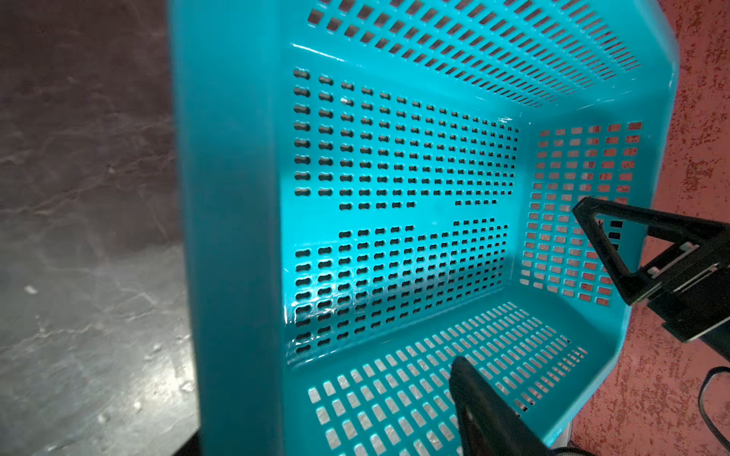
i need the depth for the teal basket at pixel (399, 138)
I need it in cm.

18.5 centimeters

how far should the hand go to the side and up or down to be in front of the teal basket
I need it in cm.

right: 2.7 centimeters, up: 5.7 centimeters

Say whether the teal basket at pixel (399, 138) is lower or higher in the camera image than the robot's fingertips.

higher

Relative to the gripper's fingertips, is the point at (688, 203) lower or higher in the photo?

higher

